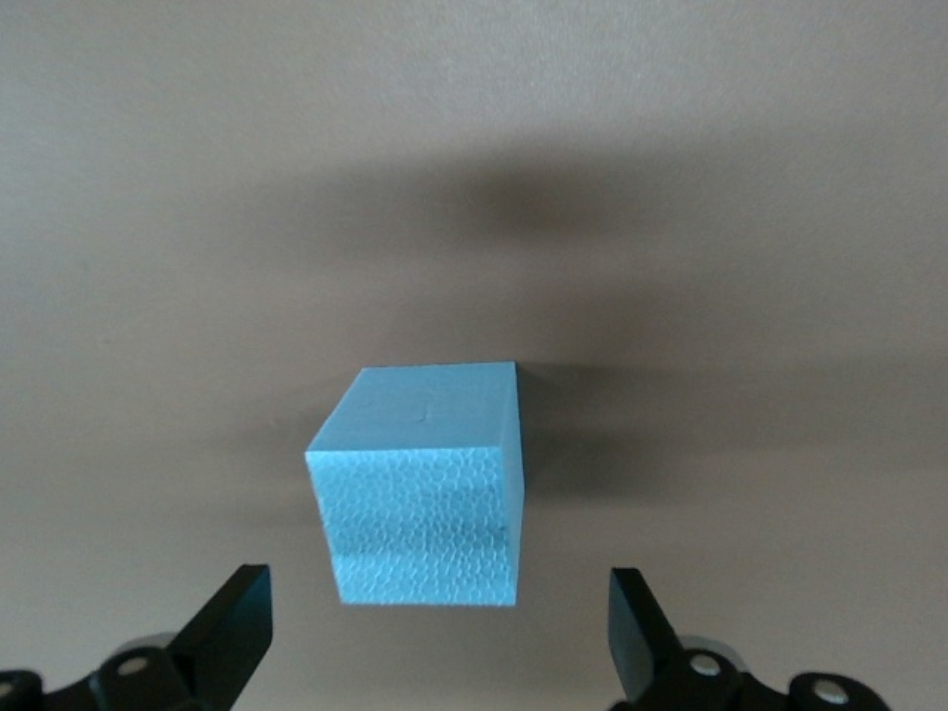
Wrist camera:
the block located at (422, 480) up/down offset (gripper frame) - Up by 2.6 centimetres.
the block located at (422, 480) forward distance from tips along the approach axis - 0.8 centimetres.
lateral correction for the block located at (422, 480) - Left by 0.6 centimetres.
